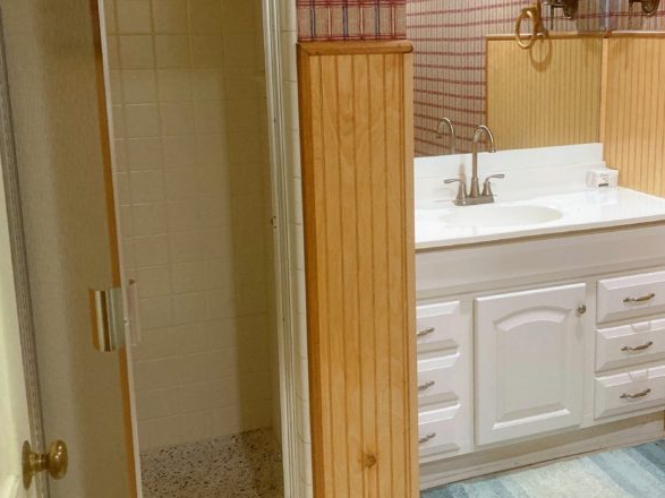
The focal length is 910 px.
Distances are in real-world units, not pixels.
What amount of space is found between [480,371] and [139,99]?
56.7 inches

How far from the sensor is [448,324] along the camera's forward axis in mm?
2801

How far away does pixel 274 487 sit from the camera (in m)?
3.09

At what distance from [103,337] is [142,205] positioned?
191cm

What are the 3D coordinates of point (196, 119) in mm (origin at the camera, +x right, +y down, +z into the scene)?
(-463, -443, 3145)

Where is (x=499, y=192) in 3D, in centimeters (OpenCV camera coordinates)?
(61, -21, 332)

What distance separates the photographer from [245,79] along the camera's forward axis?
3176 millimetres

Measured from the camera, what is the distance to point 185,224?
3.22 m

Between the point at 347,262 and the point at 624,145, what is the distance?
1.68 m

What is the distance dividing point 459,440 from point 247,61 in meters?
1.47

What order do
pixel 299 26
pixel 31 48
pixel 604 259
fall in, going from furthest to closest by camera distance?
pixel 604 259 > pixel 299 26 > pixel 31 48

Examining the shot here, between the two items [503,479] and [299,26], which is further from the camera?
[503,479]

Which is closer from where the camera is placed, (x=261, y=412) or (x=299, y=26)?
(x=299, y=26)

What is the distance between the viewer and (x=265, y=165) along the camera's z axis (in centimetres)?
316

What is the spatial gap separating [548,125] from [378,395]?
1.56 meters

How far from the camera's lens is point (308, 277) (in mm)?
2106

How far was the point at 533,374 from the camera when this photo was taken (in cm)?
296

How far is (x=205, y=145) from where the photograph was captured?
3.17 meters

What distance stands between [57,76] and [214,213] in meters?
1.96

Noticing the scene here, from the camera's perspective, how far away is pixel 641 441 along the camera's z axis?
3.23m

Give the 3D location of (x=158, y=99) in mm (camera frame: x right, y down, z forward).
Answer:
(-583, -503, 3095)

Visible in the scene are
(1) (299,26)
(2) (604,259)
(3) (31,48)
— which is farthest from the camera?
(2) (604,259)

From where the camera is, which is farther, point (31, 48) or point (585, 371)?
point (585, 371)
